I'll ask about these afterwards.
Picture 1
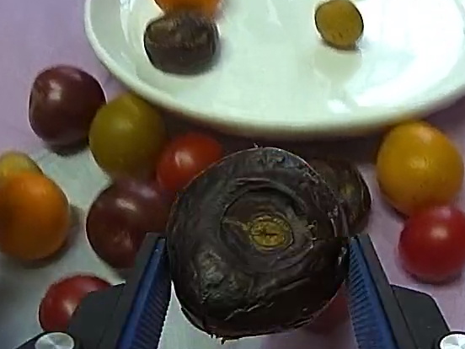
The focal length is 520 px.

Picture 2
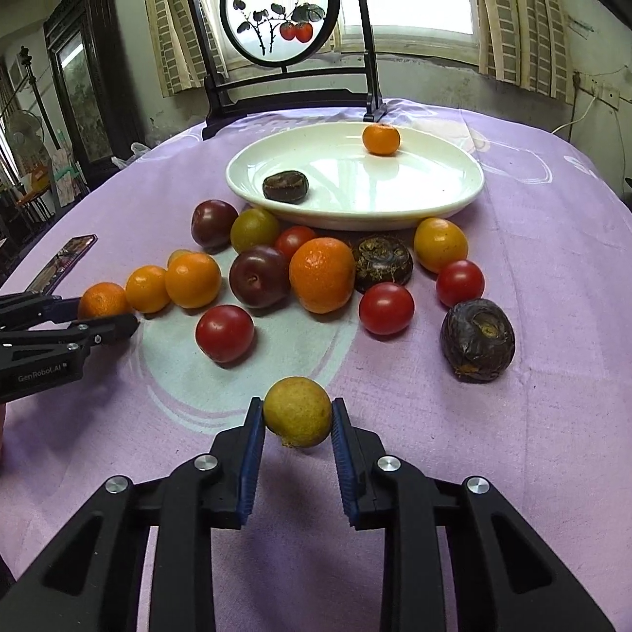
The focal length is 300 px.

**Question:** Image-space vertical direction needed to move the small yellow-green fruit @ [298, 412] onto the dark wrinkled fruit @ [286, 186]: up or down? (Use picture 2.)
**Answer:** up

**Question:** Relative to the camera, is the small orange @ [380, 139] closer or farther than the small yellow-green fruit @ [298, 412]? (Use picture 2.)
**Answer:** farther

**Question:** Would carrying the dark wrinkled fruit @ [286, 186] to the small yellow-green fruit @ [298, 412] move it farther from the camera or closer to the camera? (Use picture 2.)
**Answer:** closer

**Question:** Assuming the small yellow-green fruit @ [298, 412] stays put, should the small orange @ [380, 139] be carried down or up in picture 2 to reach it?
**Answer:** down

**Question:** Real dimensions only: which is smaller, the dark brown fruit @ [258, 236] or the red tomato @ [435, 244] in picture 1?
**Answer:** red tomato

